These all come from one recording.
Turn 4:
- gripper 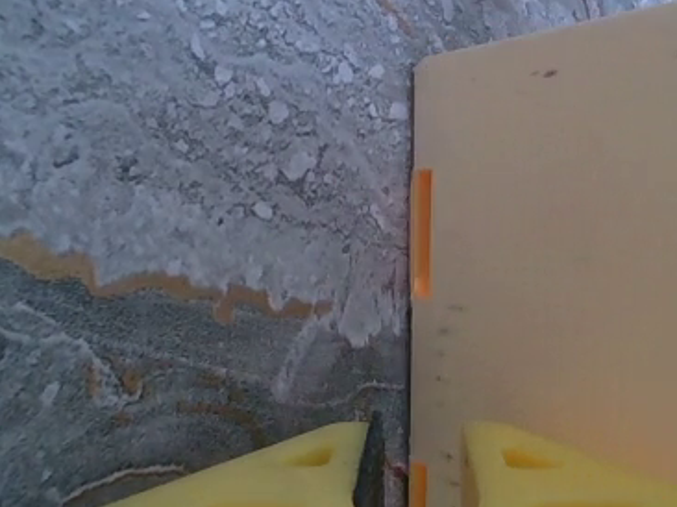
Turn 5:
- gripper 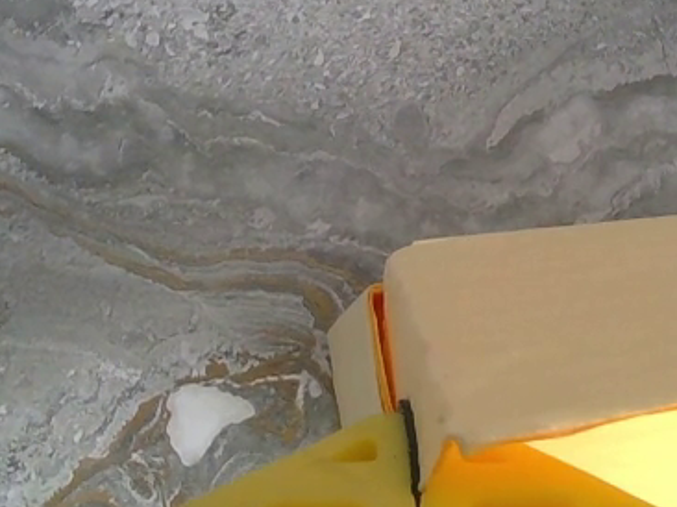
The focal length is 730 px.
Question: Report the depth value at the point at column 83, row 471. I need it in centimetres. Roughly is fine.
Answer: 19 cm.

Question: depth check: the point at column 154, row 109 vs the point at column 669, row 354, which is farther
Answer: The point at column 154, row 109.

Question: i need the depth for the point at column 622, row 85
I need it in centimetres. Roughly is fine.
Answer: 22 cm.

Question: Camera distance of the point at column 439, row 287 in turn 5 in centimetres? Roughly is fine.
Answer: 9 cm.

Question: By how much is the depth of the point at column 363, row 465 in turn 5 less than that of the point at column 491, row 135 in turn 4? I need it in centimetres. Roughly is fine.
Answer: 3 cm.

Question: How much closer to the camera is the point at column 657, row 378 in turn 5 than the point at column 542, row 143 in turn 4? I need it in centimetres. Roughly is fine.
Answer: 2 cm.

